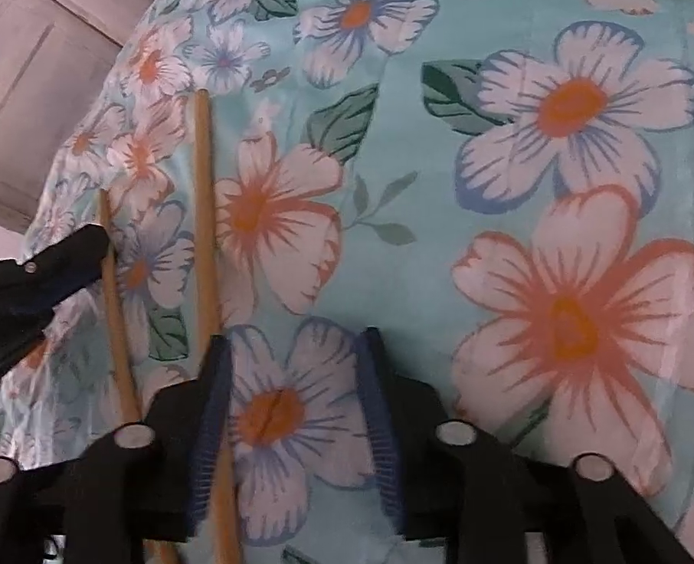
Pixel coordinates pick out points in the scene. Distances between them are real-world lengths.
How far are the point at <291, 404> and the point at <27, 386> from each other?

19 centimeters

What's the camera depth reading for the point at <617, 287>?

9 centimeters

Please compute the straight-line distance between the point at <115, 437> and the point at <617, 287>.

10 centimeters

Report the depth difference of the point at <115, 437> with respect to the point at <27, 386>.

-15 centimeters

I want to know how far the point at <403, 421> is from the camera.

9 centimeters

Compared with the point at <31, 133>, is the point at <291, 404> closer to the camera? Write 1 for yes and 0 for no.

1

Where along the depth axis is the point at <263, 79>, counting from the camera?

18 centimeters

